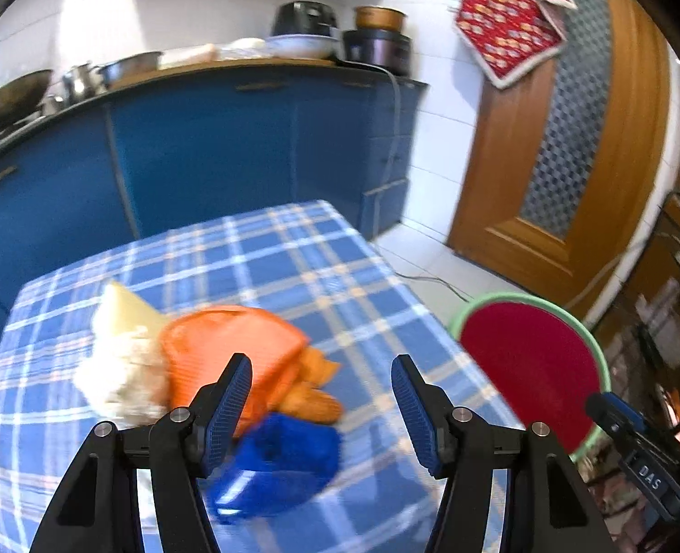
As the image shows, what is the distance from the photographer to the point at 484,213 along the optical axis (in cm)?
113.5

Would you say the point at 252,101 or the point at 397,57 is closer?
the point at 252,101

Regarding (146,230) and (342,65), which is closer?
(146,230)

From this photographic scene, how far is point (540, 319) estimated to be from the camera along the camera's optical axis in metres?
0.33

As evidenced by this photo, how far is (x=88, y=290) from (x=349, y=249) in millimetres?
348

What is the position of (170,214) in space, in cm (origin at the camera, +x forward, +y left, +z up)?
(54.1, 38.0, 14.3)

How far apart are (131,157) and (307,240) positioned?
16.39 inches

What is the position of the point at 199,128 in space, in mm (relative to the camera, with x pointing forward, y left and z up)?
(492, 297, 323)

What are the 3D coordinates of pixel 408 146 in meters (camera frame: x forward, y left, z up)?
(1.219, -0.331, 0.619)

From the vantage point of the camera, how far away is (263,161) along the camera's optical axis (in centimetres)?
67.5

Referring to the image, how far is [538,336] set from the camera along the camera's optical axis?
1.114ft

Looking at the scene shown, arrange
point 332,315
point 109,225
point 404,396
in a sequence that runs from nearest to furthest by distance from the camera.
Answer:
point 404,396, point 332,315, point 109,225

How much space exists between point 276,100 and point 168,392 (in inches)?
27.57

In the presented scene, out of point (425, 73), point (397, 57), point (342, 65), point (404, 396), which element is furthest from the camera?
point (425, 73)

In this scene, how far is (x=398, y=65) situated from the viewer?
890 mm

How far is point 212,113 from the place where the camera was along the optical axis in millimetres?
496

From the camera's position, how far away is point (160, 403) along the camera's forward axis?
0.388ft

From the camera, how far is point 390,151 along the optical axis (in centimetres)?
112.0

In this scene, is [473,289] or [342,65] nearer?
[342,65]

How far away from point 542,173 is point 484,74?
1.540 ft

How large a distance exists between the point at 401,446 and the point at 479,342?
0.26 meters

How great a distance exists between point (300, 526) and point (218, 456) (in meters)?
0.11

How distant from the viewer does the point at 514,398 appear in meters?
0.40
